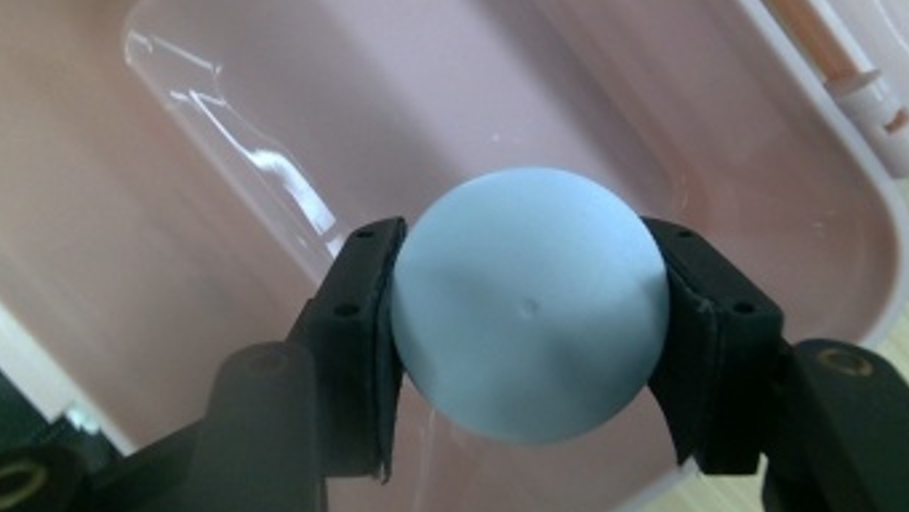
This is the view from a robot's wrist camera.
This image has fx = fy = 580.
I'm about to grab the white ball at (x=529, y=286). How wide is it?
About 4.1 centimeters
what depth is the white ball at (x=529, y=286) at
About 8.4 centimeters
